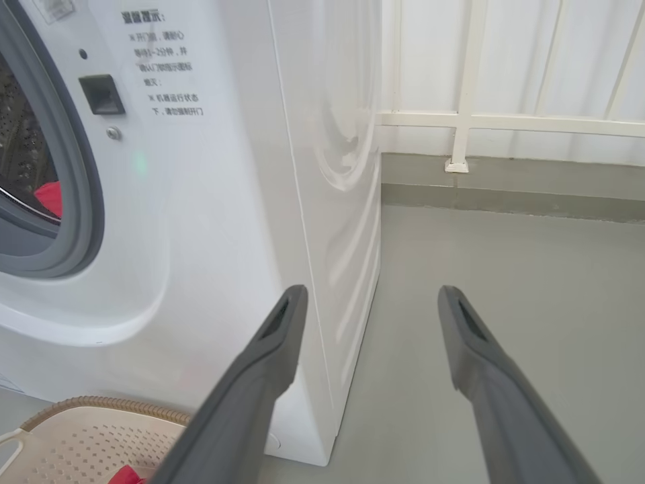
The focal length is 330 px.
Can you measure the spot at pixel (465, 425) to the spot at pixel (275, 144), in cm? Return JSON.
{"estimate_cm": 46.0}
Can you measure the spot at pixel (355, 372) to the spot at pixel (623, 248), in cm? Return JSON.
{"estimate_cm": 69.0}
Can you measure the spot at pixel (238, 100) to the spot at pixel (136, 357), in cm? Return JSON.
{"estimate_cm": 30.2}
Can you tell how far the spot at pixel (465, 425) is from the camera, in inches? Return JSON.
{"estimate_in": 17.4}
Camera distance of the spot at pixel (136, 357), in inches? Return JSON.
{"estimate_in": 13.8}
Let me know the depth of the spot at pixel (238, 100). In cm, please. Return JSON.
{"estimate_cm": 16.2}
